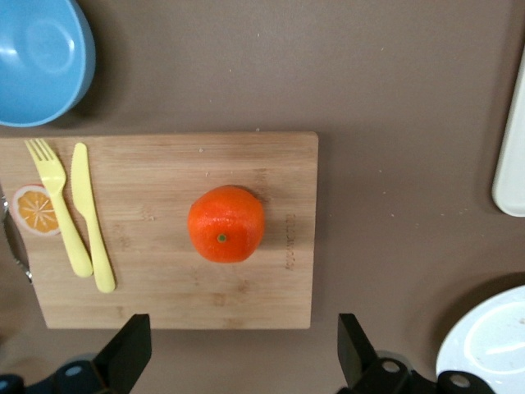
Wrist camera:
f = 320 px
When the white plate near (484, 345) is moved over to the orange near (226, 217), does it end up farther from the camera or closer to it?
Closer.
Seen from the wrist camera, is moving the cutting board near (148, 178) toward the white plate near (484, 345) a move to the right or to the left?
Right.
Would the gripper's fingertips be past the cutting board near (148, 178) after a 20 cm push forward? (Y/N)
Y.
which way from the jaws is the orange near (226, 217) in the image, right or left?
Left.
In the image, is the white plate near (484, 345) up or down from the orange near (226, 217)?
Down.
